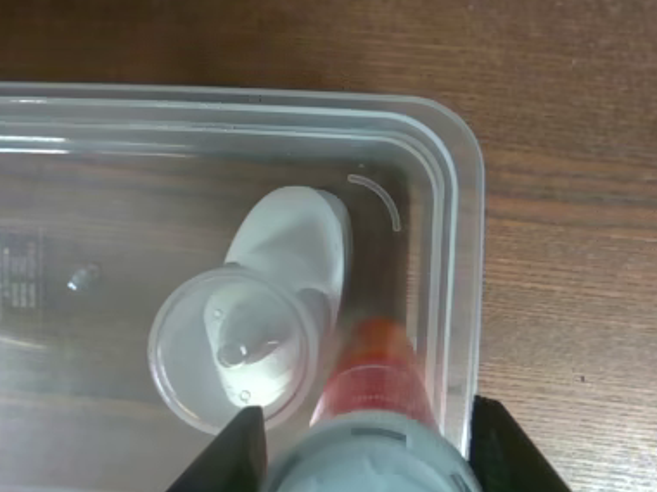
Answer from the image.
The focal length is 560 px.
| the spot at (73, 2) range from camera | 0.245 meters. |
| the spot at (429, 88) camera depth | 0.231 meters. |
| front-most of the spot at (28, 463), the spot at (633, 240) | The spot at (633, 240). |
| the spot at (158, 175) distance from lens | 0.247 meters. |
